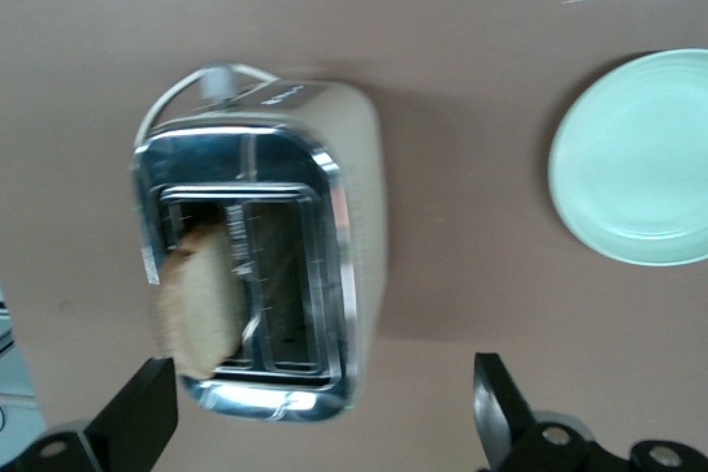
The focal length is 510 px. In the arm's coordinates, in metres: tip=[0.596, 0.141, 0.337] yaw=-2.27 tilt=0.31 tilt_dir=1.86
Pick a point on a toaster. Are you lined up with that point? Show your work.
Toaster: at (276, 160)
Going straight down, the gripper lands at: (412, 118)
Error right in the picture: about -0.073 m
Error up in the picture: about 0.015 m (measured in the arm's xy plane; from this camera angle, the point appears below the landing spot)
Picture right, in the arm's axes = (cos(yaw), sin(yaw)) = (cos(-2.27), sin(-2.27)) = (-0.644, -0.765)
Picture up, in the arm's axes = (-sin(yaw), cos(yaw)) = (0.765, -0.644)
Move = error right * picture right + error up * picture up = -0.073 * (-0.644, -0.765) + 0.015 * (0.765, -0.644) = (0.058, 0.046) m
Goal = tip + move = (0.596, 0.141) + (0.058, 0.046) = (0.654, 0.187) m
Length of the move = sqrt(0.058^2 + 0.046^2) = 0.074 m
Lined up (within 0.02 m)? 0.074 >= 0.02, so no
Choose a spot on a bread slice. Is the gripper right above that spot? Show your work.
Bread slice: at (198, 299)
Going straight down, the gripper lands at: (412, 118)
Error right in the picture: about -0.128 m
Error up in the picture: about -0.082 m
Picture right, in the arm's axes = (cos(yaw), sin(yaw)) = (cos(-2.27), sin(-2.27)) = (-0.644, -0.765)
Picture up, in the arm's axes = (-sin(yaw), cos(yaw)) = (0.765, -0.644)
Move = error right * picture right + error up * picture up = -0.128 * (-0.644, -0.765) + (-0.082) * (0.765, -0.644) = (0.020, 0.151) m
Goal = tip + move = (0.596, 0.141) + (0.020, 0.151) = (0.616, 0.292) m
Length of the move = sqrt(0.020^2 + 0.151^2) = 0.152 m
Lined up (within 0.02 m)? 0.152 >= 0.02, so no
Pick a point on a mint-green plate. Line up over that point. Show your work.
Mint-green plate: at (660, 156)
Going straight down, the gripper lands at: (412, 118)
Error right in the picture: about 0.225 m
Error up in the picture: about -0.027 m
Picture right, in the arm's axes = (cos(yaw), sin(yaw)) = (cos(-2.27), sin(-2.27)) = (-0.644, -0.765)
Picture up, in the arm's axes = (-sin(yaw), cos(yaw)) = (0.765, -0.644)
Move = error right * picture right + error up * picture up = 0.225 * (-0.644, -0.765) + (-0.027) * (0.765, -0.644) = (-0.166, -0.155) m
Goal = tip + move = (0.596, 0.141) + (-0.166, -0.155) = (0.430, -0.014) m
Length of the move = sqrt((-0.166)^2 + (-0.155)^2) = 0.227 m
Lined up before the move (within 0.02 m)? 0.227 >= 0.02, so no
